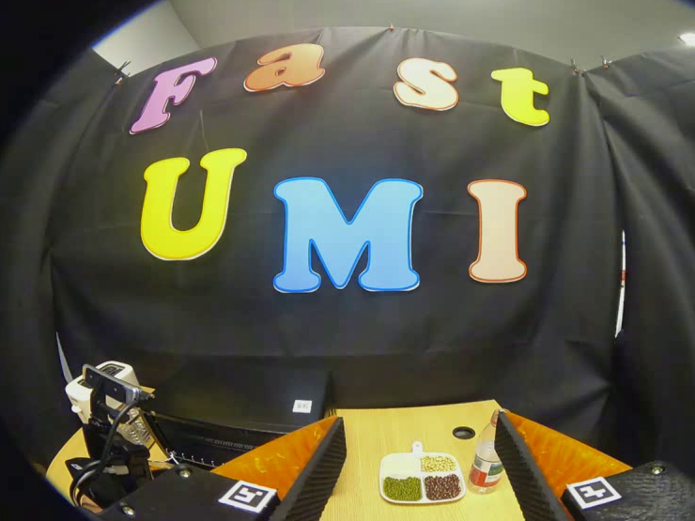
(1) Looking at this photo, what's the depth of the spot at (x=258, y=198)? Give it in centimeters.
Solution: roughly 66.7 cm
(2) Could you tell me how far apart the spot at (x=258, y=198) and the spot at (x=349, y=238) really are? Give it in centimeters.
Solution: roughly 24.1 cm
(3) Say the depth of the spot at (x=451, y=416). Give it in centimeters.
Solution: roughly 60.6 cm
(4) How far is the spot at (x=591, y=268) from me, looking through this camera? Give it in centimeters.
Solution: roughly 61.9 cm
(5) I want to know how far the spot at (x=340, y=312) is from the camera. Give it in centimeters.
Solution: roughly 68.2 cm
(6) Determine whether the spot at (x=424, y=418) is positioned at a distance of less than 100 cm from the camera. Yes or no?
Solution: yes
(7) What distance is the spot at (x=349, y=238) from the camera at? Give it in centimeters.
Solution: roughly 67.8 cm
